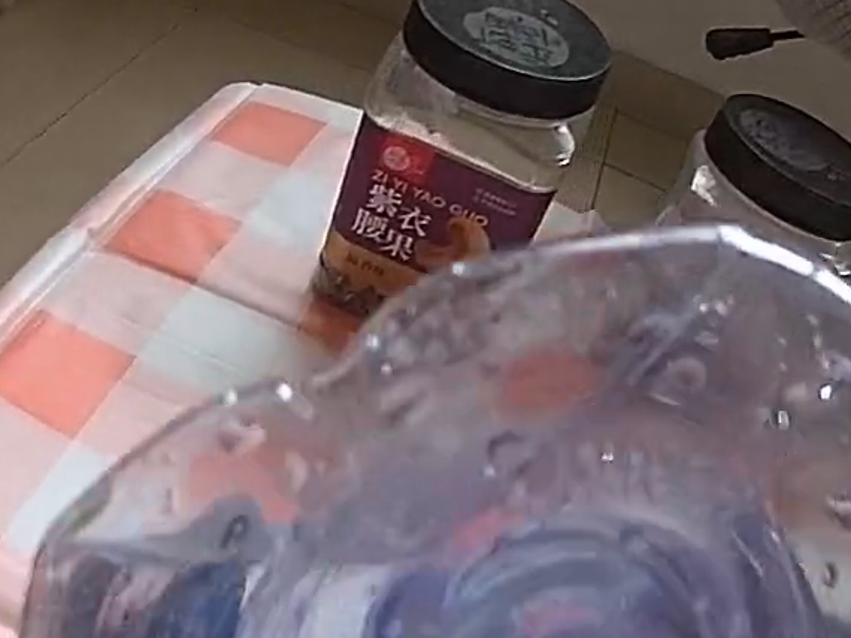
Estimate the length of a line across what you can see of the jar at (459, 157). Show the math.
Real size ≈ 9.1 cm
Edges: (363, 109), (550, 202)
Size in the image = √((550 − 363)² + (202 − 109)²) = 209 px
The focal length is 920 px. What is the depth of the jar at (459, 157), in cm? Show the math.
Distance from the camera = focal length × real size / size in the image = 920 × 9.1 / 209 = 40.1 cm
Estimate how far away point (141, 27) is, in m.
1.112
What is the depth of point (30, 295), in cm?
41.1
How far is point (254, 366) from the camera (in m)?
0.425
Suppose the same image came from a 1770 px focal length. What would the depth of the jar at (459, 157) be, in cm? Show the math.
Distance from the camera = focal length × real size / size in the image = 1770 × 9.1 / 209 = 77.1 cm
